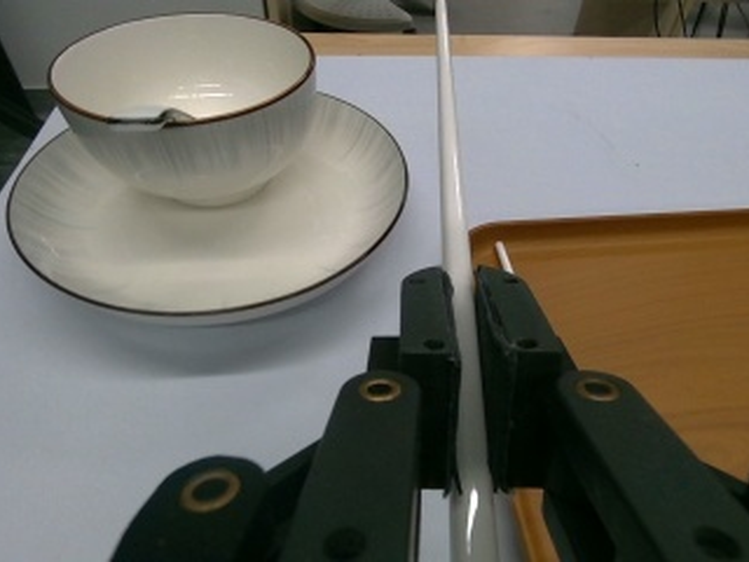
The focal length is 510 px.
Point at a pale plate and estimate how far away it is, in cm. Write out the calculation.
Pixel: (172, 263)
Endpoints: (15, 246), (406, 189)
Apparent size = √((406 - 15)² + (246 - 189)²) = 395 px
Real size ≈ 16.5 cm
Distance from the camera = focal length · real size / apparent size = 510 · 16.5 / 395 = 21.3 cm
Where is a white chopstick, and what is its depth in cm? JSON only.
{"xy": [473, 518], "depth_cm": 7.6}
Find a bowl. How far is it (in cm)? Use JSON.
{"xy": [181, 87], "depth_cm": 27.1}
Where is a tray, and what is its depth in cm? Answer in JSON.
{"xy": [733, 307], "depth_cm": 24.5}
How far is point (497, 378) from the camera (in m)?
0.082
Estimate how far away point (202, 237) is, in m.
0.245
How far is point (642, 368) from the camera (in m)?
0.216
